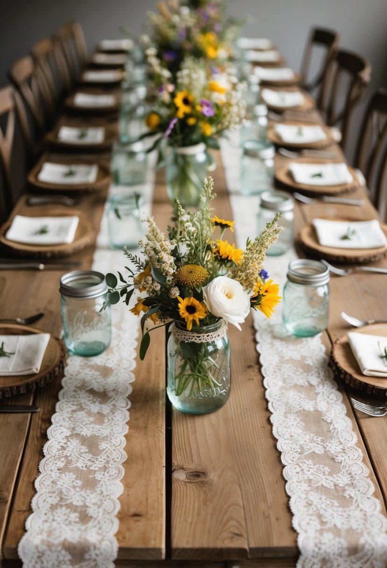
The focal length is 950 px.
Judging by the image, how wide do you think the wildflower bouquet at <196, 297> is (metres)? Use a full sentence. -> The wildflower bouquet at <196, 297> measures 0.31 metres across.
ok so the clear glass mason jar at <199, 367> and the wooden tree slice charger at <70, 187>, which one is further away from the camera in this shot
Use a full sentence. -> Between the clear glass mason jar at <199, 367> and the wooden tree slice charger at <70, 187>, the greater distance from the camera belongs to the wooden tree slice charger.
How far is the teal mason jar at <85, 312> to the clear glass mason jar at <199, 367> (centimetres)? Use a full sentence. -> In the real scene, the teal mason jar at <85, 312> and the clear glass mason jar at <199, 367> are separated by 29 centimetres, point to point.
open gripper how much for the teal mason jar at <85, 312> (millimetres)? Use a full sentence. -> The real-world width of the teal mason jar at <85, 312> is close to 98 millimetres.
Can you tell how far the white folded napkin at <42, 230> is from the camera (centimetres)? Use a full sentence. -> The white folded napkin at <42, 230> lies at roughly 241 centimetres from the camera.
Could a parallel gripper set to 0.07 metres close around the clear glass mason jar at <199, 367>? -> No
